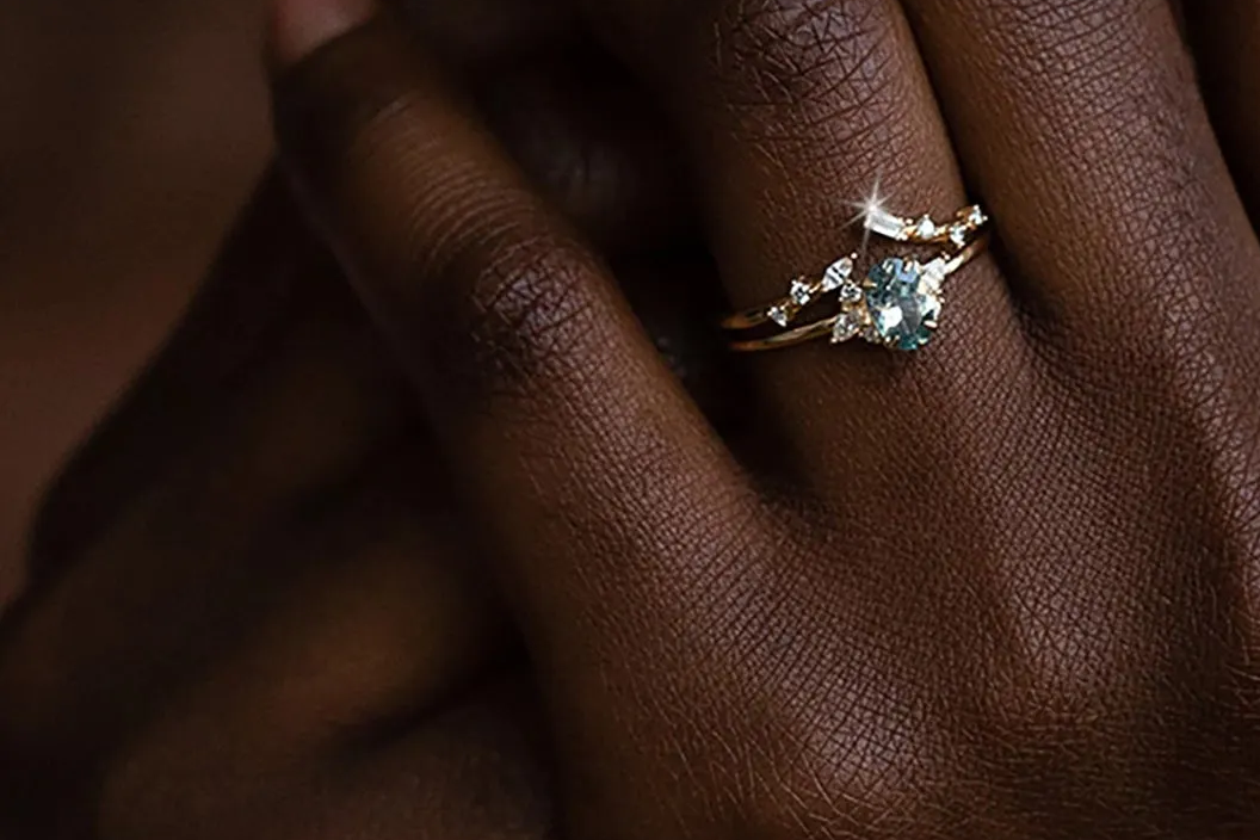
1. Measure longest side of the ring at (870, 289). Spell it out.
Two centimetres
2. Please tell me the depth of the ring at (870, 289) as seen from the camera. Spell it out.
Twenty-two centimetres
